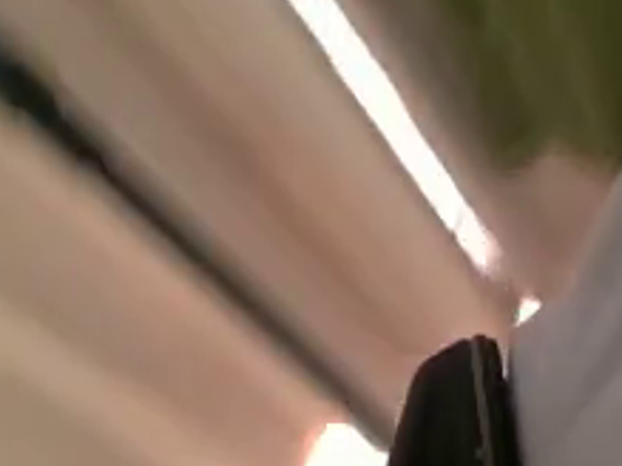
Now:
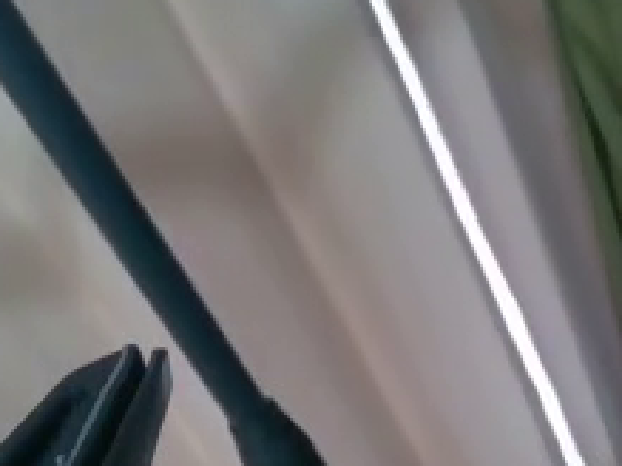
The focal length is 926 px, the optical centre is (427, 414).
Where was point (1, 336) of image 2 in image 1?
out of view
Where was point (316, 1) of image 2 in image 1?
out of view
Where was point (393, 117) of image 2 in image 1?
out of view
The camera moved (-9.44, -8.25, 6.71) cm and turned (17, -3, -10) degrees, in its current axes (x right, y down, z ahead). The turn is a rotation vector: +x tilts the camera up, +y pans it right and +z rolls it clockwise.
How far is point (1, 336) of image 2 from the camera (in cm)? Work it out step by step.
Match in image 1: out of view, so can't triangulate
Estimated depth ~ 62.2 cm
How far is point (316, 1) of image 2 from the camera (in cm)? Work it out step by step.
Match in image 1: out of view, so can't triangulate
Estimated depth ~ 50.9 cm
